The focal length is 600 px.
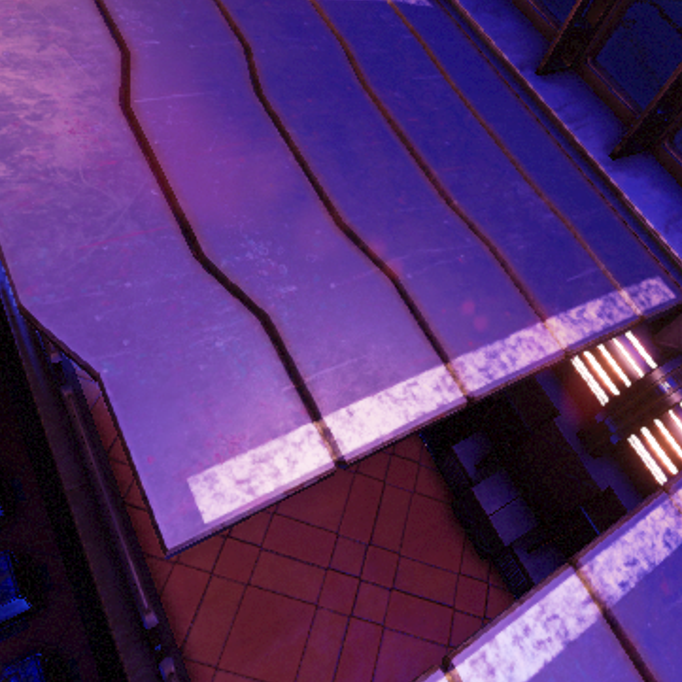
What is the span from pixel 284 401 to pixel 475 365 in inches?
45.2

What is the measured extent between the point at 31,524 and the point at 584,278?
1222 cm

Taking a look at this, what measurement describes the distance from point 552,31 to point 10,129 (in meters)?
4.77

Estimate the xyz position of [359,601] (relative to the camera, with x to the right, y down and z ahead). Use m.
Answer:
(0.31, 3.25, 8.00)

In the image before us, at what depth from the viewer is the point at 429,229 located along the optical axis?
4069 millimetres

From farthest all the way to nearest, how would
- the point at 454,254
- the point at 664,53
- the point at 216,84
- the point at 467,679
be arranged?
the point at 664,53
the point at 216,84
the point at 454,254
the point at 467,679

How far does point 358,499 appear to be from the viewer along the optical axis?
8665 mm

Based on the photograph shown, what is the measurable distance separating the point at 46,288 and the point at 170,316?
61 centimetres

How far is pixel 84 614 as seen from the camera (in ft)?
40.6

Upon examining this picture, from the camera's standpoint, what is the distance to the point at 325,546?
8256 millimetres

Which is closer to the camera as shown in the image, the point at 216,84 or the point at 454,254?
the point at 454,254

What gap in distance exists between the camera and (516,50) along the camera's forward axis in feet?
18.4

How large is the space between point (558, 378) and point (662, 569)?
145 inches

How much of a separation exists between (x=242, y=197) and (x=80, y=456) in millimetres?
5135

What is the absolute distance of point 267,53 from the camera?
4612 mm

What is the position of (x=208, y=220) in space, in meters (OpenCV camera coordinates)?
(-0.76, -0.73, 3.71)

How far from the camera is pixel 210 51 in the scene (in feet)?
14.7

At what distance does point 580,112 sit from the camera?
5.26m

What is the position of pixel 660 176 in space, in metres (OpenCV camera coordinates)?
(2.87, -1.48, 4.96)

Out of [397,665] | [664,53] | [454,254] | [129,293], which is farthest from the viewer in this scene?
[397,665]

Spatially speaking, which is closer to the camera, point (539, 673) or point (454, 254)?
point (539, 673)

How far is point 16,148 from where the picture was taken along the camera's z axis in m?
3.71

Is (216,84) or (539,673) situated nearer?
(539,673)
